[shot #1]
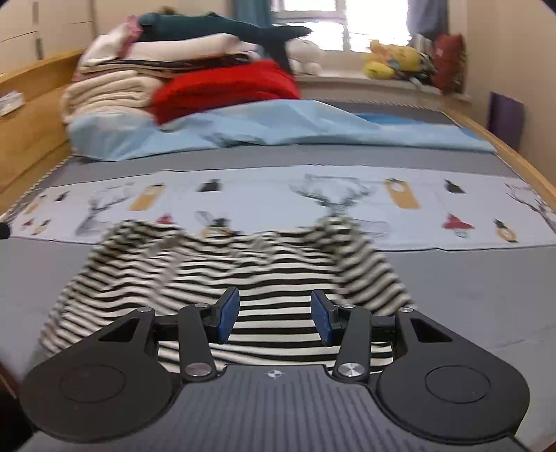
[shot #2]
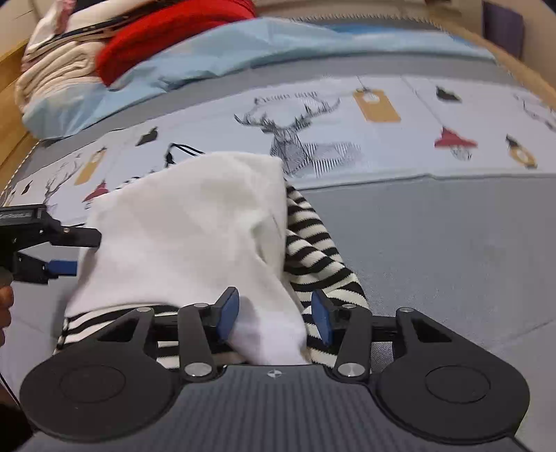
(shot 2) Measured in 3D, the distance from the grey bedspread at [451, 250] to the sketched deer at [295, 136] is 265mm.
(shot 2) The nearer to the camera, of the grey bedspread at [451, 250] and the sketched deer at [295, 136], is the grey bedspread.
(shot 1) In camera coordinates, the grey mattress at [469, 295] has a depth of 310mm.
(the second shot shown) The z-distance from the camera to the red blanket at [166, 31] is 564mm.
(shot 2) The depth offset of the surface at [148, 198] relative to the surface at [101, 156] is -324mm.
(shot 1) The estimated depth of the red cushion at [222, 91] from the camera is 807mm.
